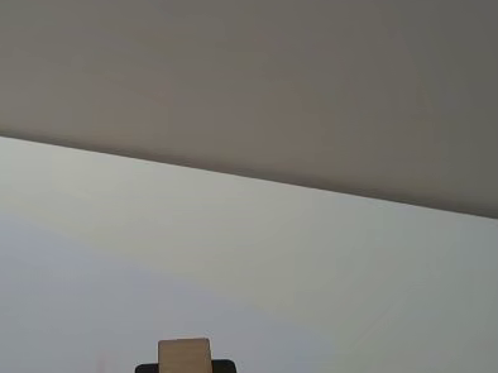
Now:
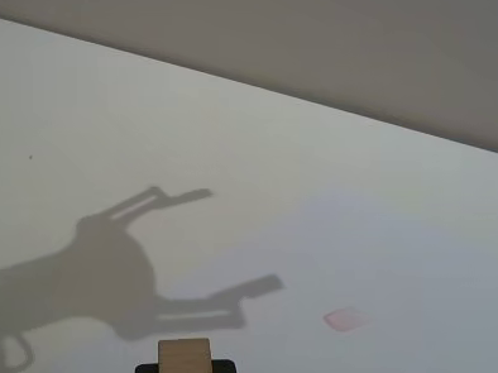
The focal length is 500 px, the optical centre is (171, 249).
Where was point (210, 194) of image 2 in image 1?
out of view
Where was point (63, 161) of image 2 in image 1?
out of view
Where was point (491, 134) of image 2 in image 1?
[92, 141]
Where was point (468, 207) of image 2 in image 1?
[61, 202]
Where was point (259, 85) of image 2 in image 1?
out of view
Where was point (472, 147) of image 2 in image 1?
[82, 152]
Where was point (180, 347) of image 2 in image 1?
on the gripper
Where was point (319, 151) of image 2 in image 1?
out of view
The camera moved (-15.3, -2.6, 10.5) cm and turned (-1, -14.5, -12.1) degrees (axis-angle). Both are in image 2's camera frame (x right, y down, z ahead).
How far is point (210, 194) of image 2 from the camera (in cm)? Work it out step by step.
Match in image 1: out of view, so can't triangulate
Depth by eye ~ 31.8 cm
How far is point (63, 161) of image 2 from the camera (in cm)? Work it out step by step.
Match in image 1: out of view, so can't triangulate
Depth by eye ~ 35.9 cm
